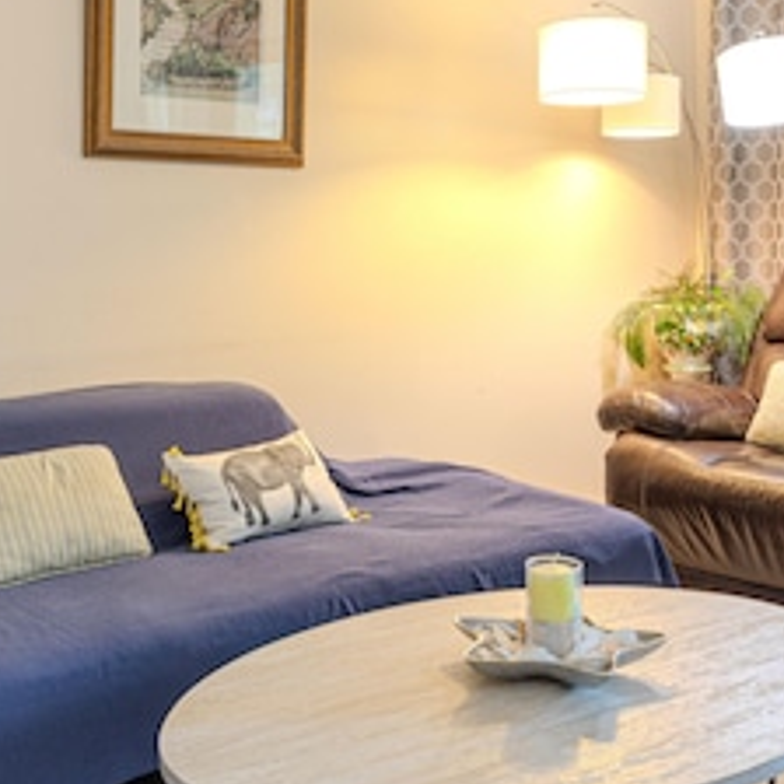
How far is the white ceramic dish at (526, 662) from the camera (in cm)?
188.7
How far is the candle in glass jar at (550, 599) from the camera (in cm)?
188.7
